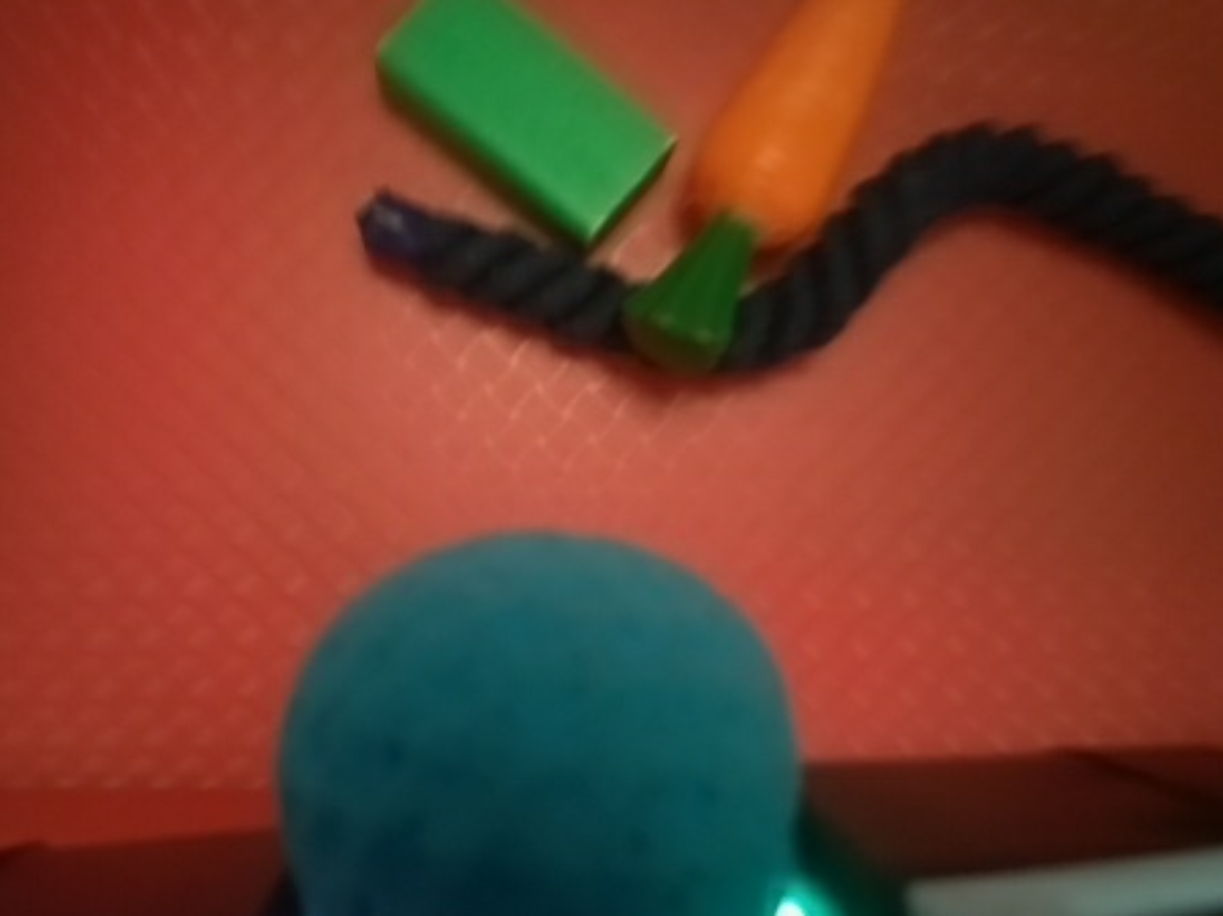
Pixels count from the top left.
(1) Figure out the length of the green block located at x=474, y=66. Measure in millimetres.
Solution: 63 millimetres.
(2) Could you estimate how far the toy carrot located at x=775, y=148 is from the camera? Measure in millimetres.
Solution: 178 millimetres.
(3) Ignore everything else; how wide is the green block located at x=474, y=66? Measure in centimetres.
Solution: 3.2 centimetres.
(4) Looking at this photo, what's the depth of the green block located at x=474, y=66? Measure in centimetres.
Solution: 19.1 centimetres.
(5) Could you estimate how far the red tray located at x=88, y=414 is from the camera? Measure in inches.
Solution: 7.9 inches.
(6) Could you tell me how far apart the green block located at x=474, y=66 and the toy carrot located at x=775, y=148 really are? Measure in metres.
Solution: 0.068 metres.
